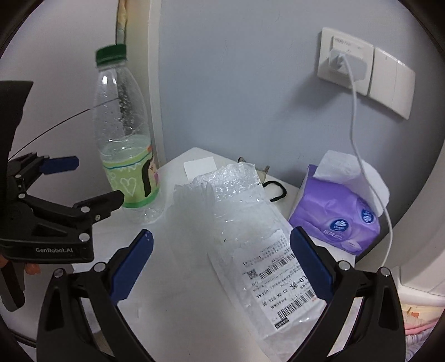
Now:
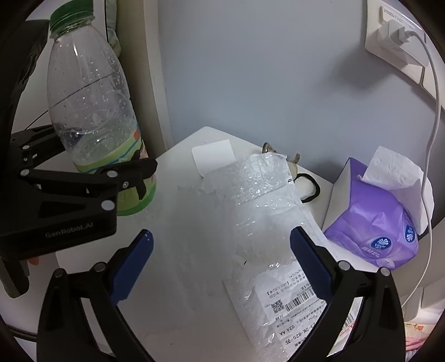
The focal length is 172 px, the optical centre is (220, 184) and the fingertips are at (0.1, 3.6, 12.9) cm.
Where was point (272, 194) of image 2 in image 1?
[245, 193]
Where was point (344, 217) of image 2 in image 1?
[301, 205]
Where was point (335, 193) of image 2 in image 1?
[298, 193]
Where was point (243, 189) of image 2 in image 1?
[222, 189]
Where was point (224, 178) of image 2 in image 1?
[208, 181]
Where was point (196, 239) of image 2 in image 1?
[187, 226]
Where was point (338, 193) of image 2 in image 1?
[300, 192]
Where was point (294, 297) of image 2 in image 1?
[266, 268]
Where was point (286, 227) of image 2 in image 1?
[256, 217]
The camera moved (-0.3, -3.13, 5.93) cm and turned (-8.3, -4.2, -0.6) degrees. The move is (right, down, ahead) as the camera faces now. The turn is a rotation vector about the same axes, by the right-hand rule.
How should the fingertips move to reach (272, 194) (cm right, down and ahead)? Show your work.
In image 1: (245, 193)
Lens distortion: small
Corrected for the turn = (245, 193) rotated by (8.3, 4.2, 0.6) degrees = (258, 168)
Shift in y = 168 - 194 = -26 px
Pixels from centre = 168 - 184 = -16 px
Depth = (focal length · move down - pixels from centre · move ahead) / shift = (172 · (-3.13) - (-16) · 5.93) / (-26) = (-538.36 - (-94.88)) / (-26) = -443.48 / (-26) = 17.1 cm
Right of the camera ≈ 5.4 cm
Down from the camera ≈ 1.0 cm
From the fingertips = (right, down, depth) - fingertips = (5.4, 1.0, 17.1) - (0.1, 3.6, 12.9) = (5.3, -2.6, 4.2) cm
Between the fingers? no
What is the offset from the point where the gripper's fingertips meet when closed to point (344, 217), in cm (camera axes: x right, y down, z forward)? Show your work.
In image 1: (301, 205)
Lens distortion: too large to triangulate
Depth ≈ 12.6 cm
Right of the camera ≈ 11.4 cm
Down from the camera ≈ 3.0 cm
From the fingertips = (right, down, depth) - fingertips = (11.4, 3.0, 12.6) - (0.1, 3.6, 12.9) = (11.3, -0.6, -0.3) cm
Between the fingers? no
